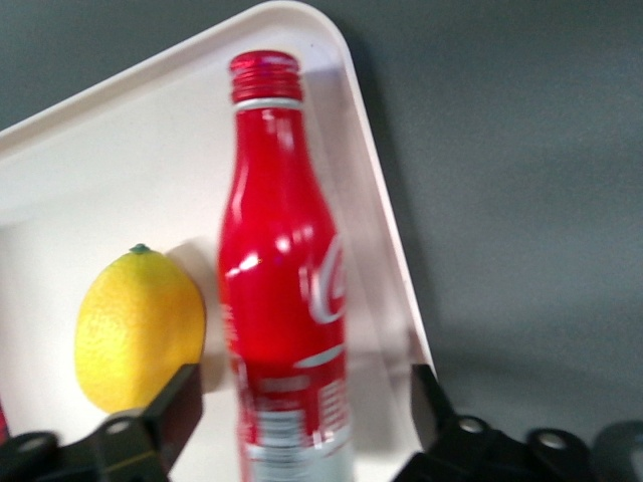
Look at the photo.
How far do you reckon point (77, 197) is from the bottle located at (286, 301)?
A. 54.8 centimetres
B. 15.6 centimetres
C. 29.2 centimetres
B. 15.6 centimetres

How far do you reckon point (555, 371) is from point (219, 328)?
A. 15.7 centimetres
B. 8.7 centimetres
A. 15.7 centimetres

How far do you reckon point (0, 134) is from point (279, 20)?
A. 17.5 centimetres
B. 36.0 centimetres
A. 17.5 centimetres

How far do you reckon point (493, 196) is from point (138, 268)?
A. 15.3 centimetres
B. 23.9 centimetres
A. 15.3 centimetres

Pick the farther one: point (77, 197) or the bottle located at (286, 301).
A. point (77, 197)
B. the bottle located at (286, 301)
A. point (77, 197)

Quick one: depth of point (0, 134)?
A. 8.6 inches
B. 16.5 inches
A. 8.6 inches

